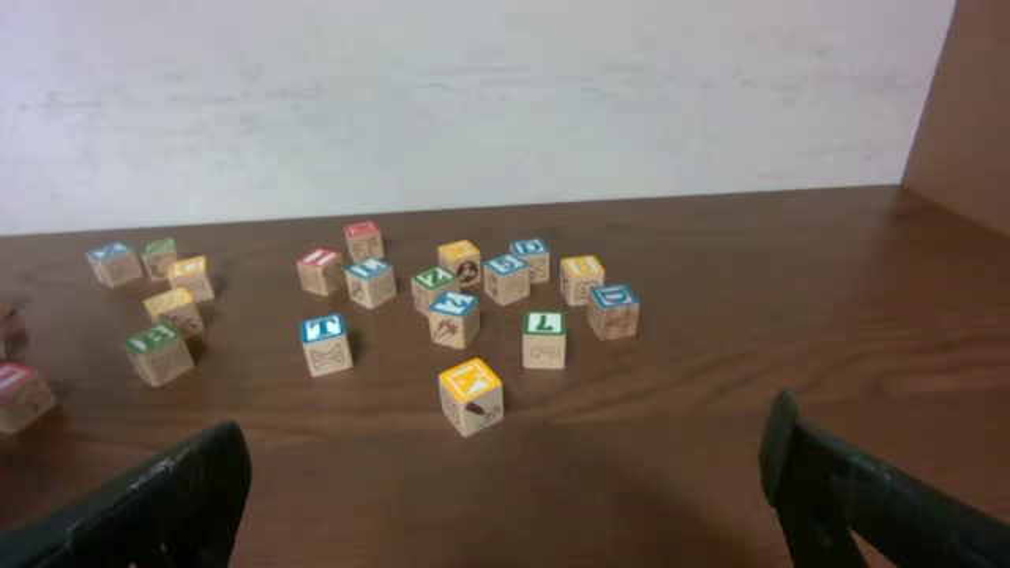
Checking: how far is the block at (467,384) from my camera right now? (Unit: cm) Approximately 31.1 cm.
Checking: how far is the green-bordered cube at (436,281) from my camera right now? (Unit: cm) Approximately 41.6 cm.
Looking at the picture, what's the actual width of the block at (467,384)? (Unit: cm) Approximately 4.2 cm.
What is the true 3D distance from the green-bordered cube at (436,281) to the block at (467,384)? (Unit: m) Approximately 0.126 m.
